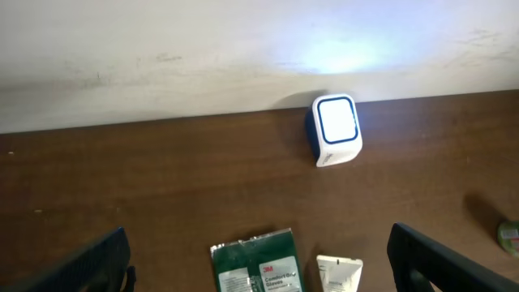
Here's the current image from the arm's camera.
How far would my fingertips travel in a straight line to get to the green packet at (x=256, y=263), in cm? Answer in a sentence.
Measured from the fingertips, the green packet at (x=256, y=263) is 37.6 centimeters away.
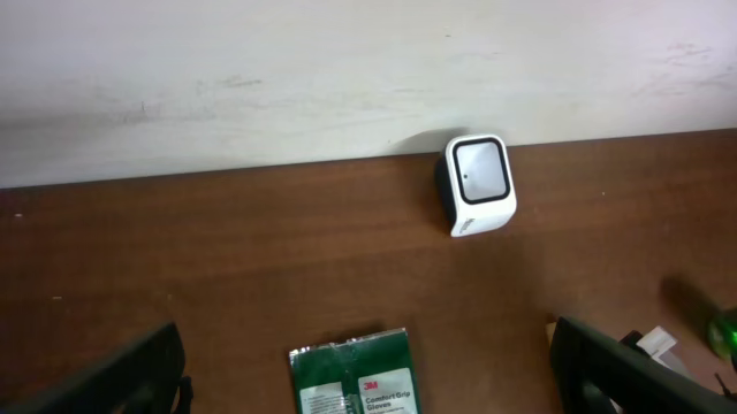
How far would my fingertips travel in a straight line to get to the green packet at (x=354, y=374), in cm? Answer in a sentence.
Measured from the fingertips, the green packet at (x=354, y=374) is 37.9 centimeters away.
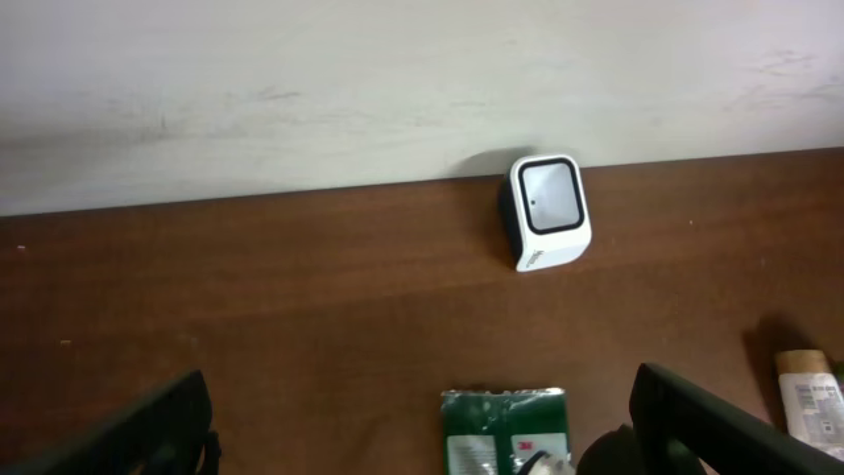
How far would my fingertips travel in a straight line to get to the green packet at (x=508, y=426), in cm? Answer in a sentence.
Measured from the fingertips, the green packet at (x=508, y=426) is 41.2 centimeters away.
